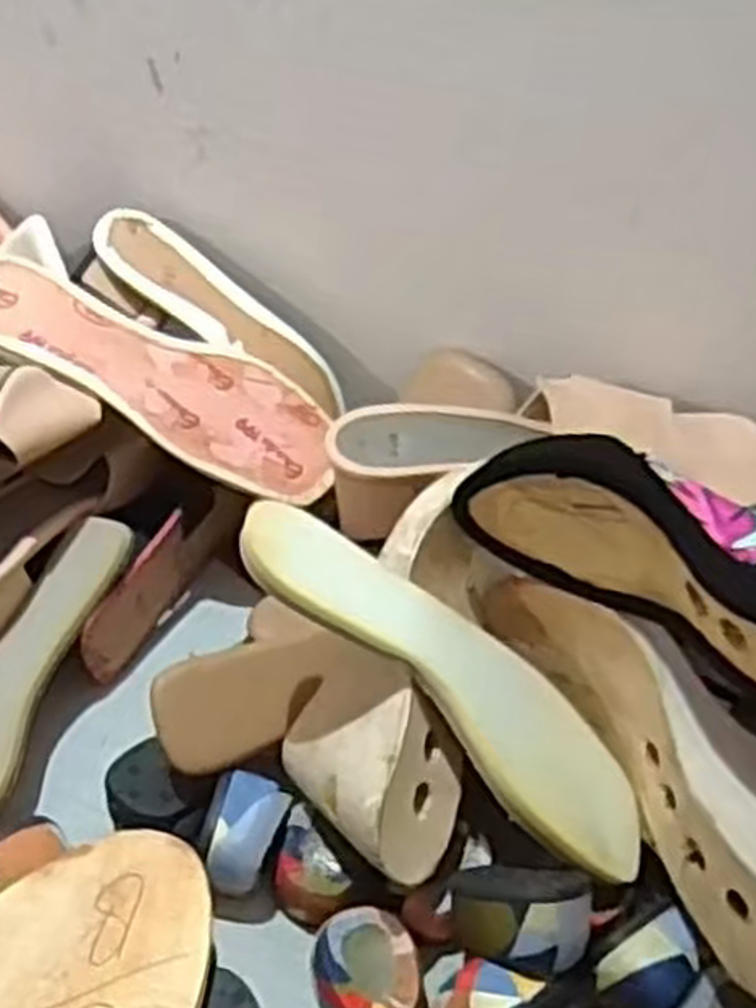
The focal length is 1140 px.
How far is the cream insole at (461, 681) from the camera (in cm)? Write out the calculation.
Opposite edges: (257, 503), (641, 859)
Actual size ≈ 24.7 cm
Size in the image = √((641 - 257)² + (859 - 503)²) = 524 px
Depth = focal length × actual size / size in the image = 1140 × 24.7 / 524 = 53.7 cm
